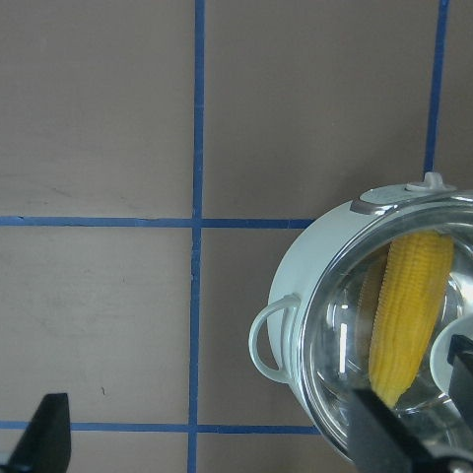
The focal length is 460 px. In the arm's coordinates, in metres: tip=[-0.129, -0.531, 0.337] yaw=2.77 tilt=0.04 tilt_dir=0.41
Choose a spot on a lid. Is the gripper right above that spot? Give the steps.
Lid: pixel (342, 360)
Where the gripper would land: (190, 248)
Gap right in the picture ≈ 0.151 m
Gap up in the picture ≈ -0.106 m
Picture right, in the arm's axes = (cos(yaw), sin(yaw)) = (cos(2.77), sin(2.77)) = (-0.932, 0.363)
Picture up, in the arm's axes = (-sin(yaw), cos(yaw)) = (-0.363, -0.932)
Move = gap right × picture right + gap up × picture up = 0.151 × (-0.932, 0.363) + (-0.106) × (-0.363, -0.932) = (-0.102, 0.154) m
Target = tip + move = (-0.129, -0.531) + (-0.102, 0.154) = (-0.231, -0.377) m
Distance to move = √((-0.102)² + 0.154²) = 0.185 m
Lined up (within 0.02 m)? 0.185 ≥ 0.02, so no
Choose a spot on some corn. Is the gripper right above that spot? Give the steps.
Corn: pixel (421, 255)
Where the gripper would land: (190, 248)
Gap right in the picture ≈ 0.200 m
Gap up in the picture ≈ 0.008 m
Picture right, in the arm's axes = (cos(yaw), sin(yaw)) = (cos(2.77), sin(2.77)) = (-0.932, 0.363)
Picture up, in the arm's axes = (-sin(yaw), cos(yaw)) = (-0.363, -0.932)
Move = gap right × picture right + gap up × picture up = 0.200 × (-0.932, 0.363) + 0.008 × (-0.363, -0.932) = (-0.189, 0.065) m
Target = tip + move = (-0.129, -0.531) + (-0.189, 0.065) = (-0.318, -0.466) m
Distance to move = √((-0.189)² + 0.065²) = 0.200 m
Lined up (within 0.02 m)? 0.200 ≥ 0.02, so no
